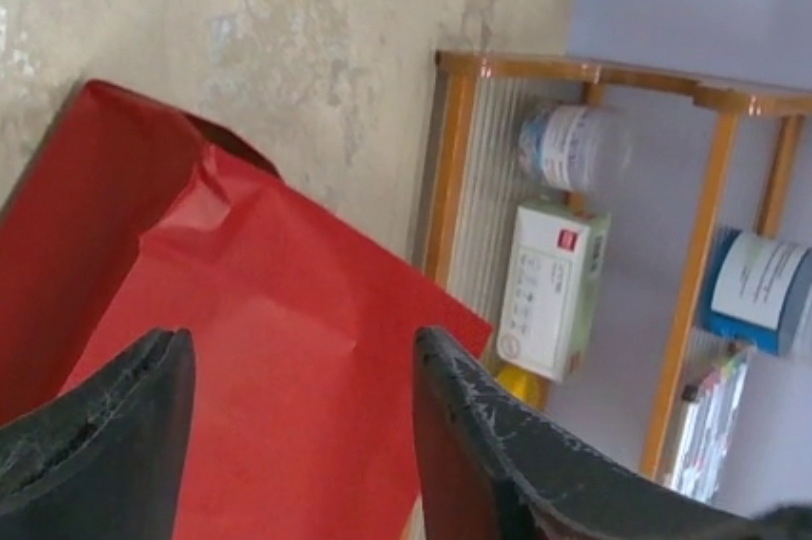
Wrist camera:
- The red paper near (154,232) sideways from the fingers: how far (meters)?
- Left by 0.053 m
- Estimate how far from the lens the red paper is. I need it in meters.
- 0.264 m
